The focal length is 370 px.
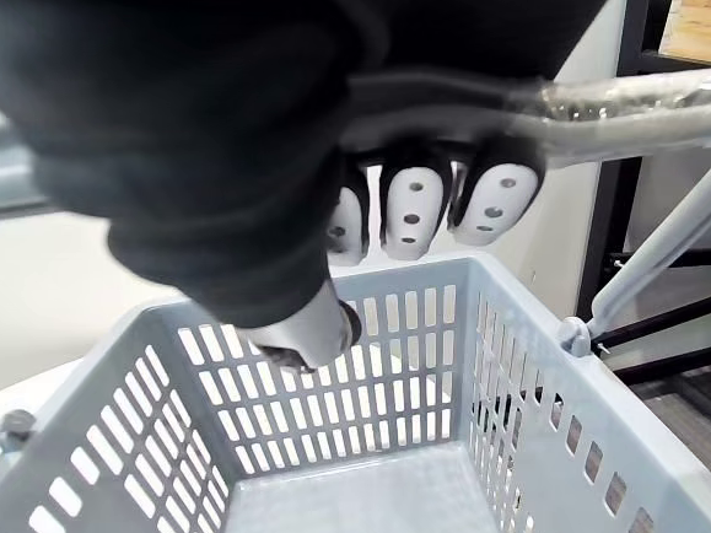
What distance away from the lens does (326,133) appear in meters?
0.060

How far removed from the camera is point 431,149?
79 millimetres

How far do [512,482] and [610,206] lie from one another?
0.567 metres

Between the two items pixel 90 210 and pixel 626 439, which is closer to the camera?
pixel 90 210

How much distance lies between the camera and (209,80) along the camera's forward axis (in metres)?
0.044

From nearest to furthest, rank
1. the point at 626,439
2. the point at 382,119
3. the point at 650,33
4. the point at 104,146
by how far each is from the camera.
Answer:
the point at 104,146 → the point at 382,119 → the point at 626,439 → the point at 650,33

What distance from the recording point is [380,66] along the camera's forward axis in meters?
0.062

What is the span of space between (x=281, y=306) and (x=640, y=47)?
2.261 feet

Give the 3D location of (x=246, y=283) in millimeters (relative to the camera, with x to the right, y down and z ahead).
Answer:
(-20, 3, 69)

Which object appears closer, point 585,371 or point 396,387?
point 585,371

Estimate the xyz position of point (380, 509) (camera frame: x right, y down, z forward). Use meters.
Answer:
(0.020, 0.198, 0.301)

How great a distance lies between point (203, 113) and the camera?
0.153 ft

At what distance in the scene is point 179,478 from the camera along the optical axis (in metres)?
0.260

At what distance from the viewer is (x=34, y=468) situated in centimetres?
15.7

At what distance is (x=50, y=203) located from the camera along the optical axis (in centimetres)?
6.3

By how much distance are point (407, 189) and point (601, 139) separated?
3.9cm

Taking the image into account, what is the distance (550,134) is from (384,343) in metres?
0.245

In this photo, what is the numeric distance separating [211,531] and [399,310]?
227mm

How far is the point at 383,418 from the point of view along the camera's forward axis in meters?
0.318

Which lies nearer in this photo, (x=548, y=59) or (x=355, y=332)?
(x=548, y=59)

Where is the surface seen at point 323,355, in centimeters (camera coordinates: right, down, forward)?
(-0.9, 2.5, 10.3)

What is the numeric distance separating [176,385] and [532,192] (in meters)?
0.273

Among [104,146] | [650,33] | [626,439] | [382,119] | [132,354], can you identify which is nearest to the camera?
[104,146]
